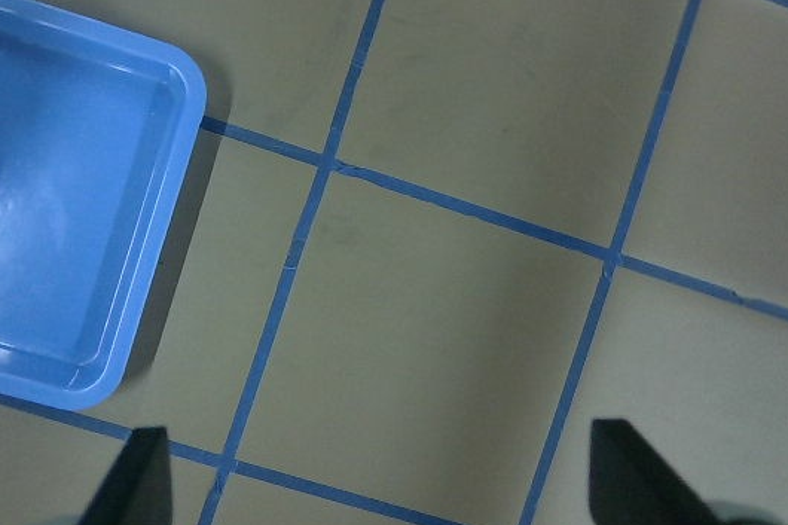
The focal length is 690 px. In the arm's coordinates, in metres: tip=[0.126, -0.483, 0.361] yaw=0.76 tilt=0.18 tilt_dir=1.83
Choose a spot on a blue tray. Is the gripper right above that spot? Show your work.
Blue tray: at (12, 296)
Where the gripper would land: (301, 287)
Error right in the image ≈ -0.213 m
Error up in the image ≈ 0.000 m
Image right, in the arm's axes = (cos(yaw), sin(yaw)) = (cos(0.76), sin(0.76)) = (0.725, 0.689)
Image up, in the arm's axes = (-sin(yaw), cos(yaw)) = (-0.689, 0.725)
Move = error right × image right + error up × image up = -0.213 × (0.725, 0.689) + 0.000 × (-0.689, 0.725) = (-0.154, -0.147) m
Goal = tip + move = (0.126, -0.483) + (-0.154, -0.147) = (-0.028, -0.630) m
Length of the move = √((-0.154)² + (-0.147)²) = 0.213 m
Lined up (within 0.02 m)? 0.213 ≥ 0.02, so no
